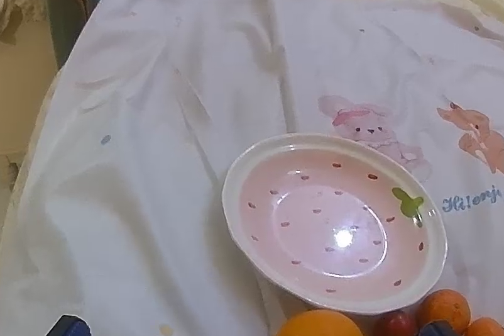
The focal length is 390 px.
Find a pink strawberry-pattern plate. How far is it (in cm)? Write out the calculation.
Position in the image: (329, 217)
Opposite edges: (232, 164), (437, 280)
Span in pixels = √((437 - 232)² + (280 - 164)²) = 236 px
True span ≈ 19.8 cm
Distance = focal length × true span / span in pixels = 390 × 19.8 / 236 = 32.7 cm
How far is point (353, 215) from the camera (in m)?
0.349
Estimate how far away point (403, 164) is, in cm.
39.1
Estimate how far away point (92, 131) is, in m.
0.336
